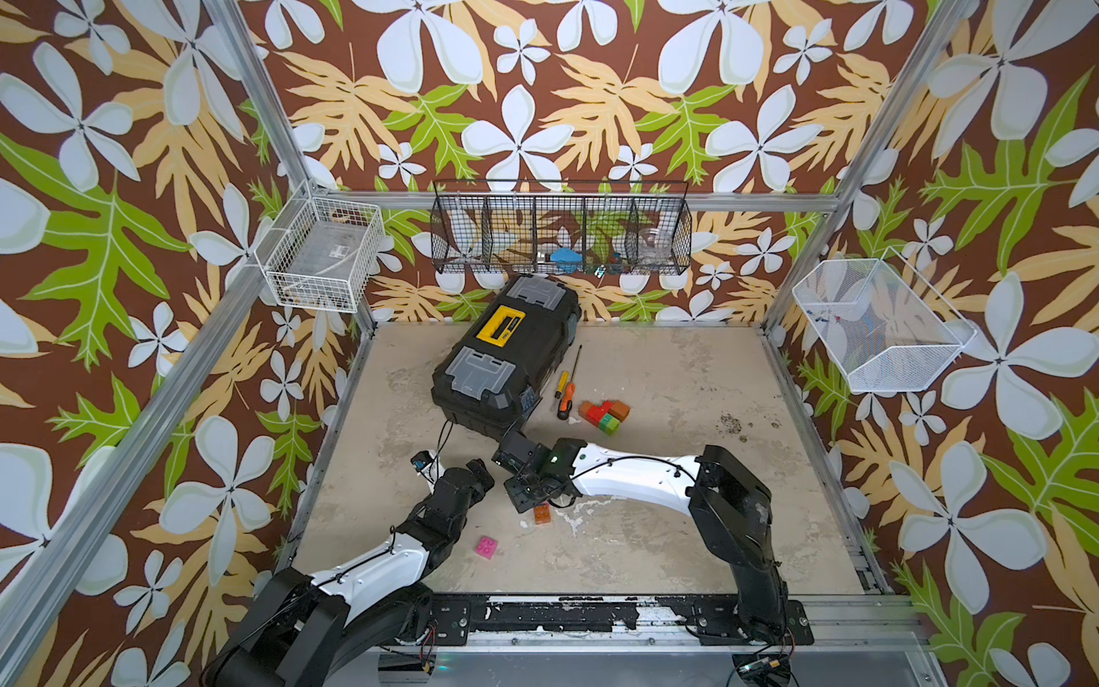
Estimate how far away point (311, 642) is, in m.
0.419
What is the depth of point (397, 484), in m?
0.928
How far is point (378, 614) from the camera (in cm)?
57.4
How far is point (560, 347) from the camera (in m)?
1.029
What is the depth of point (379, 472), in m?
0.951
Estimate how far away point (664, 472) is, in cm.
52.8
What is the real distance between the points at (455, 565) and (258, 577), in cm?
36.8
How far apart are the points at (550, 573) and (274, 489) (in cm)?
57.2
